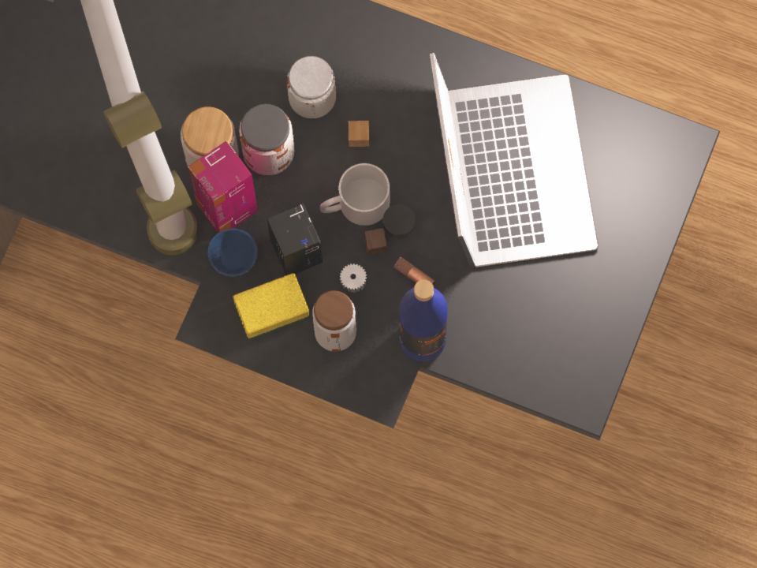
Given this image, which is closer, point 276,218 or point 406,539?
point 276,218

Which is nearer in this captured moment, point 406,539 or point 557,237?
point 557,237

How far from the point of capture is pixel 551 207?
4.852m

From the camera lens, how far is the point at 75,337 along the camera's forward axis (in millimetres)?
5688

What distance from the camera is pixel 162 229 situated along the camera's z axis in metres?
4.777

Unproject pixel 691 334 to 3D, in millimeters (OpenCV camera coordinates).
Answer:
(607, 97, 5678)

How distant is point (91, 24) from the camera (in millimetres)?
4570

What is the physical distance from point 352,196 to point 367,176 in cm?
4.2

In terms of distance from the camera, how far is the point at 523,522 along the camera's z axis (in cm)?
558.0

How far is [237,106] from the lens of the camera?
4918mm

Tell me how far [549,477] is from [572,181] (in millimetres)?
916

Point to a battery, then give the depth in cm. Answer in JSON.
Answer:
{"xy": [412, 271], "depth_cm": 481.2}

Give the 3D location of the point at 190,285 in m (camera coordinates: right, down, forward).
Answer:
(-0.367, 0.004, 5.714)

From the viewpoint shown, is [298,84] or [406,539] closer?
[298,84]

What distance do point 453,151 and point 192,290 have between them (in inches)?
43.03

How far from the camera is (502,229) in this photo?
484.1cm

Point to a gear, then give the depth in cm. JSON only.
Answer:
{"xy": [355, 282], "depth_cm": 480.5}

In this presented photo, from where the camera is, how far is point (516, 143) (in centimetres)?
488.2

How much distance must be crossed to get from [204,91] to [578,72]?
1.139 m
